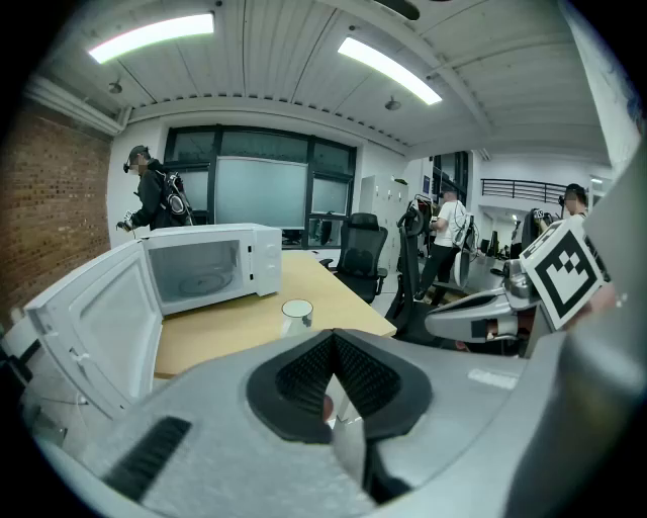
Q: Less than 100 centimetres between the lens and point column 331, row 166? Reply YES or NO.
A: NO.
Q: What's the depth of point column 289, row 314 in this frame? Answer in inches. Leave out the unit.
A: 13.0
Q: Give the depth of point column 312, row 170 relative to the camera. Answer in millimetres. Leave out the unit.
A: 2589
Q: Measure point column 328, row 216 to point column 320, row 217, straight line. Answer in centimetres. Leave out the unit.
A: 14.8
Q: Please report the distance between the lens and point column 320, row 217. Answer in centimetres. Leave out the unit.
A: 289.4
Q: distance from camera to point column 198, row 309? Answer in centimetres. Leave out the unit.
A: 40.4
